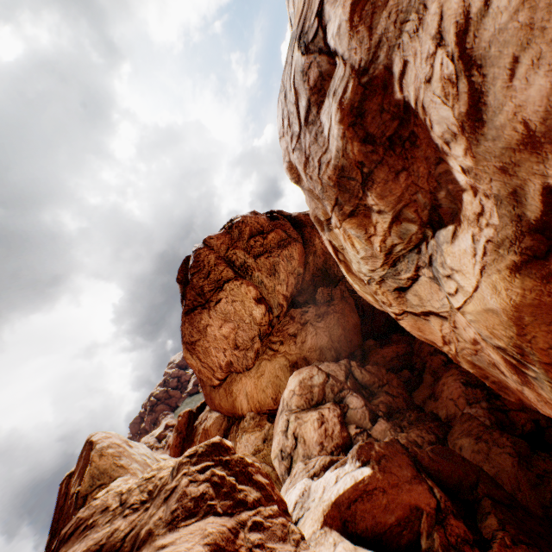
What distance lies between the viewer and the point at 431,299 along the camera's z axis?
34.4ft

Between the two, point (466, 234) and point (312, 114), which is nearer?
point (466, 234)

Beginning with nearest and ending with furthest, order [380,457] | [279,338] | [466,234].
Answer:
[466,234] < [380,457] < [279,338]

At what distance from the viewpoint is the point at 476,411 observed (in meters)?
22.2

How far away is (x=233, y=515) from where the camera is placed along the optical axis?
43.9 ft

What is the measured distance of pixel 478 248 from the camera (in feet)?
24.0

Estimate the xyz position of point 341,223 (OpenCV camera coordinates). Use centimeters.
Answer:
(345, -273, 1441)

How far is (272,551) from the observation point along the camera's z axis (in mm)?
11922

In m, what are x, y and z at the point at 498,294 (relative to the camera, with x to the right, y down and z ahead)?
(5.56, 0.46, 6.89)

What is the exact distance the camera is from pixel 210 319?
3212cm

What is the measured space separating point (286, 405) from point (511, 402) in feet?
60.7

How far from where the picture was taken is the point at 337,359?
36438mm

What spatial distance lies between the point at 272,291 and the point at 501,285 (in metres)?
26.7

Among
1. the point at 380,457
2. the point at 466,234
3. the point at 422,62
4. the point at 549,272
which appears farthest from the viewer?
the point at 380,457

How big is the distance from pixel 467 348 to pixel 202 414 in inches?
1635

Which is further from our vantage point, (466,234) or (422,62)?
(466,234)

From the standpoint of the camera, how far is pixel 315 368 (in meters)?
27.6

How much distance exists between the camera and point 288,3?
14766 mm

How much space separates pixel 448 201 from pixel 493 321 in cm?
369

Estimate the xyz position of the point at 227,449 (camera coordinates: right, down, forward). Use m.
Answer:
(-2.99, 10.68, 16.95)

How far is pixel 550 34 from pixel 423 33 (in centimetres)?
318

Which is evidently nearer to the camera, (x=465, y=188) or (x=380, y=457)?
(x=465, y=188)

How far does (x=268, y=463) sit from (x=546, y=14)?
1271 inches
